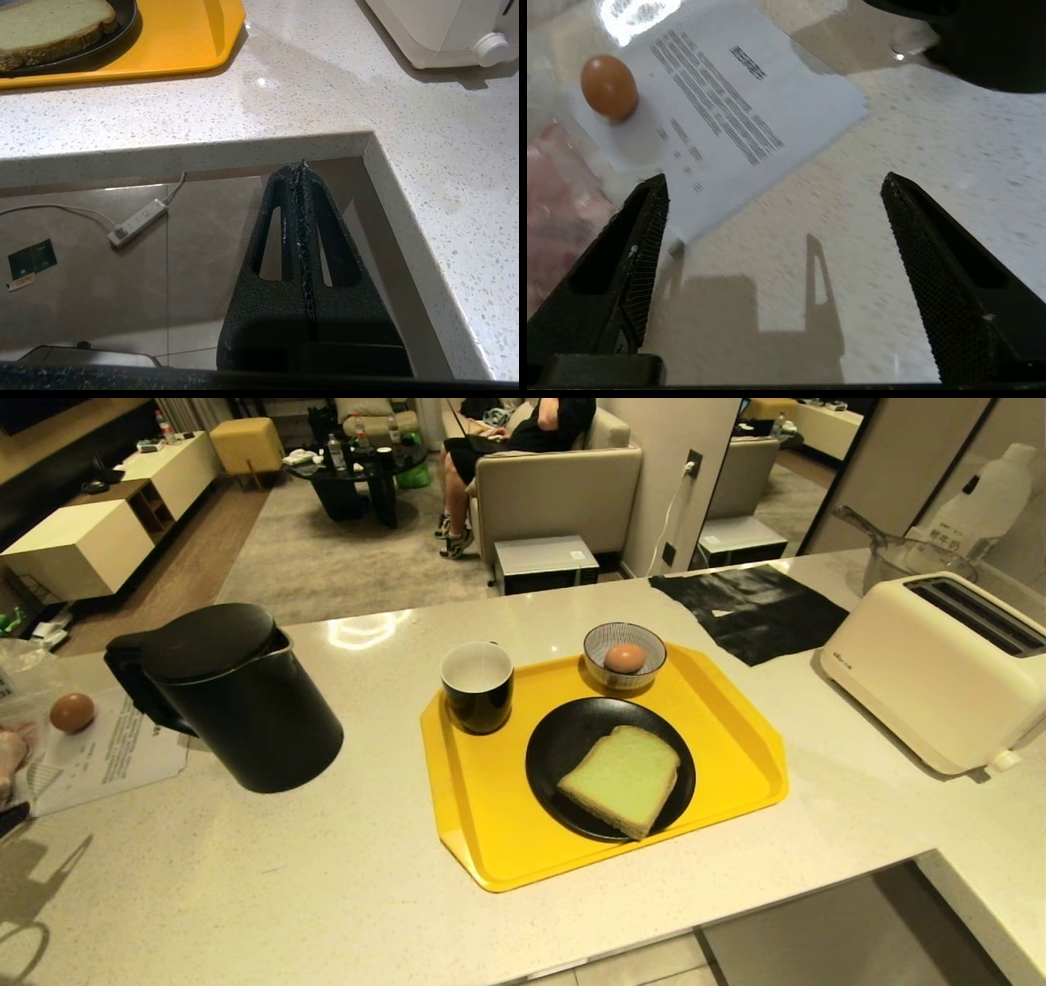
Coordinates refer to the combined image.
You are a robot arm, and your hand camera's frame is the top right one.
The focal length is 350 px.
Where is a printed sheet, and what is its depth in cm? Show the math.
Position in the image: (745, 103)
Endpoints: (623, 172), (794, 44)
Apparent size = sqrt((794 - 623)**2 + (172 - 44)**2) = 214 px
Actual size ~ 16.3 cm
Depth = focal length * actual size / apparent size = 350 * 16.3 / 214 = 26.7 cm
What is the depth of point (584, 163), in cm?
24.5
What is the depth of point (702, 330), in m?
0.216
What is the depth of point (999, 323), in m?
0.064
